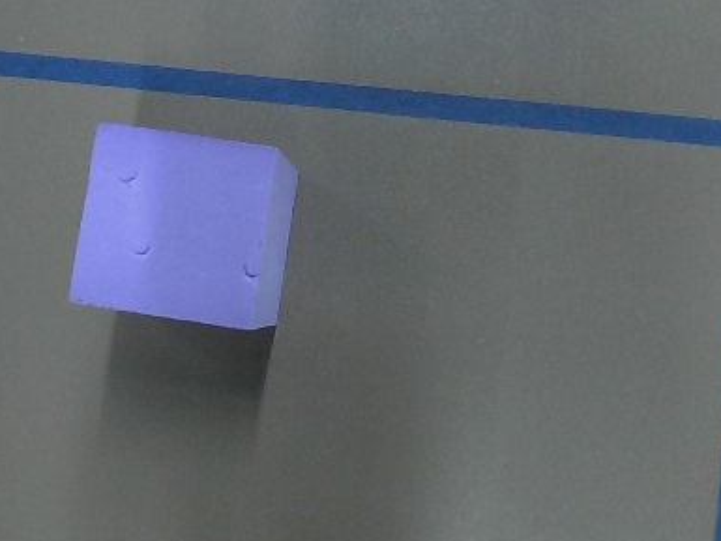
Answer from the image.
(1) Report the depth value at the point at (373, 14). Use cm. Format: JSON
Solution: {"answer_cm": 34.0}
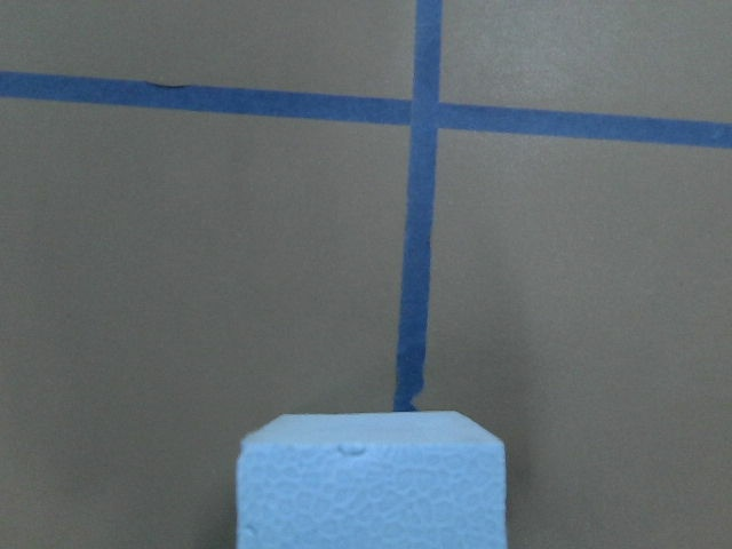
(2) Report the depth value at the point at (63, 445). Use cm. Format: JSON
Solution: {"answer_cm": 18.2}
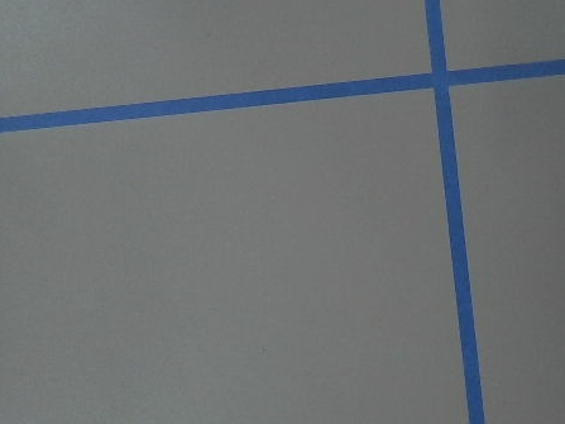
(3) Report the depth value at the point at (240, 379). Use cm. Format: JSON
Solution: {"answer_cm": 39.2}
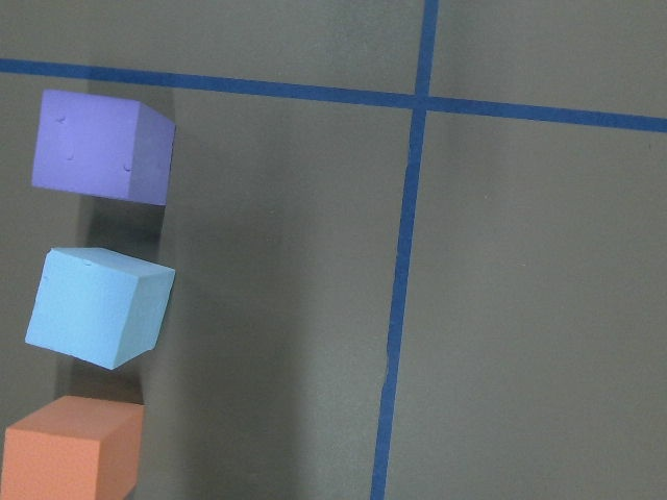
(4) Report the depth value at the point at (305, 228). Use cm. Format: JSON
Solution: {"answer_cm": 35.2}
